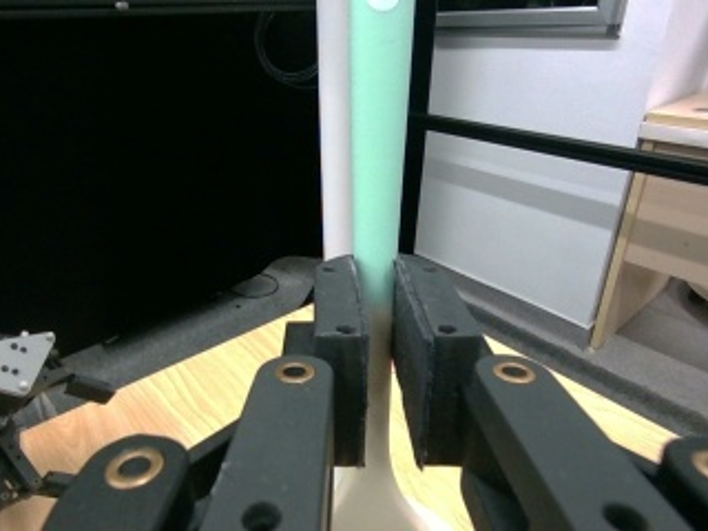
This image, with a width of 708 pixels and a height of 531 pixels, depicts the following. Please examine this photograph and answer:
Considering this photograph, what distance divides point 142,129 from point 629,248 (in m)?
1.439

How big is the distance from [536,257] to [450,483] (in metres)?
1.298

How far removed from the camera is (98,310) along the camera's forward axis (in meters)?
1.465

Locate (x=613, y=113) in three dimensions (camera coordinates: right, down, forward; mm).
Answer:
(687, -402, 1297)

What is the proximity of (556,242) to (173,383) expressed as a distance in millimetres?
1314

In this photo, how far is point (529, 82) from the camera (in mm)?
1434

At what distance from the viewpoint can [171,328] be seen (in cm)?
165.6

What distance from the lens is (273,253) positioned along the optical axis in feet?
6.118

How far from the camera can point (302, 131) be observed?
173.9 cm

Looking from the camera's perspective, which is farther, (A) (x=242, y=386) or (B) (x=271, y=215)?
(B) (x=271, y=215)

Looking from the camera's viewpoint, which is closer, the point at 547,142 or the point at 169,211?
the point at 547,142

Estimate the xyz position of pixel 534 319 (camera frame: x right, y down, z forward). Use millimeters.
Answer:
(625, 188, 1698)

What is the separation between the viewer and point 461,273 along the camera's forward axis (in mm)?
1879

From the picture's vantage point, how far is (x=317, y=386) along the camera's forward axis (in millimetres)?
66

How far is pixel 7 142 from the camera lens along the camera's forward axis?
1.142 meters

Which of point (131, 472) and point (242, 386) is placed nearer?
point (131, 472)

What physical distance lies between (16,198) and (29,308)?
1.070 feet
